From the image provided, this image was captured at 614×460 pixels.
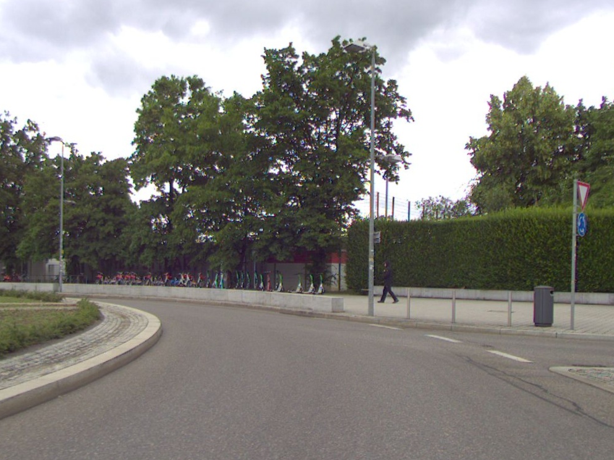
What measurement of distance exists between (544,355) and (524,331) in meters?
4.40

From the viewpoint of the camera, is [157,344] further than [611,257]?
No

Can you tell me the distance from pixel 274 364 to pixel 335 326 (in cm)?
623

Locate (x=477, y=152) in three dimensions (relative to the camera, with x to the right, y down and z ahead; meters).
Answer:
(11.47, -5.00, 44.49)

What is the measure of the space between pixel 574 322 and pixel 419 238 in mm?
15381

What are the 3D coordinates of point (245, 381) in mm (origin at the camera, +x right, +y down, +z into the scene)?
(-765, 1799, 7379)

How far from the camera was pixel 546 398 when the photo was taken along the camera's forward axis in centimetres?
739

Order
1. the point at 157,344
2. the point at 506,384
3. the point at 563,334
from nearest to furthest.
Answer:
the point at 506,384 < the point at 157,344 < the point at 563,334

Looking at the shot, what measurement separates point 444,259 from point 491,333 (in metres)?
16.6

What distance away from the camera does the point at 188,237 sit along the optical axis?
131 ft

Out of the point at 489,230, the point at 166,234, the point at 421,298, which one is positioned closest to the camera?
the point at 421,298

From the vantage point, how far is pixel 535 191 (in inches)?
1653

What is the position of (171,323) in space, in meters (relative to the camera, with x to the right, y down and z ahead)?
(-3.15, 2.08, 13.81)

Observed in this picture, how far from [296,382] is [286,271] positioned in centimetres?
3678

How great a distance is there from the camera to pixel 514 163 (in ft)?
141

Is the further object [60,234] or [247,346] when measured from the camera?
[60,234]

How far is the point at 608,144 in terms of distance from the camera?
3326cm

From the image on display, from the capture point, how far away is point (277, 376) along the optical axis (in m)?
7.89

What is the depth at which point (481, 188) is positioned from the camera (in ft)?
139

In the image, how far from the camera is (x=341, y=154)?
3356 centimetres

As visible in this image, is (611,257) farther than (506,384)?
Yes

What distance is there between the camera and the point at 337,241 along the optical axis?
120 ft

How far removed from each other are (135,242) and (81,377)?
38133 millimetres
